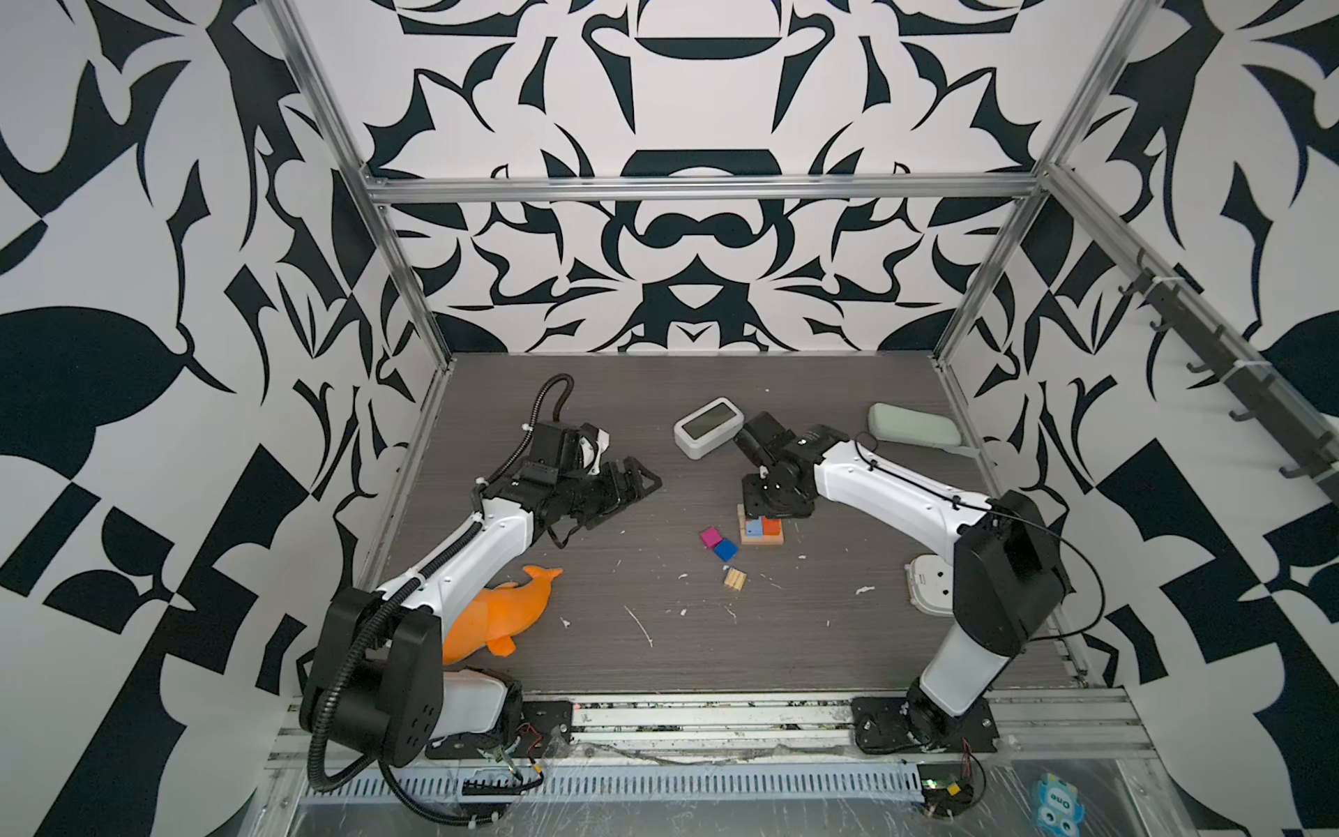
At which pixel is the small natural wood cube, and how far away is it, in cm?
(734, 579), 88.3 cm
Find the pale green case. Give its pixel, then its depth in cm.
(899, 423), 108.3 cm
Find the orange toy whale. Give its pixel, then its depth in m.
(489, 620), 0.796 m
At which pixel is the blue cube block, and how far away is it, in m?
(725, 549), 0.931 m
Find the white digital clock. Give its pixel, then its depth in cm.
(711, 425), 104.7 cm
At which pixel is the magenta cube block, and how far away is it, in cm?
(711, 538), 93.9 cm
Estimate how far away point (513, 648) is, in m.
0.787
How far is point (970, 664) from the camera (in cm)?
56.8
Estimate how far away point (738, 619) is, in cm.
85.5
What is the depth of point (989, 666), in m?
0.543
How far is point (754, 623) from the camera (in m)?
0.853
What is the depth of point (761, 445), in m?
0.719
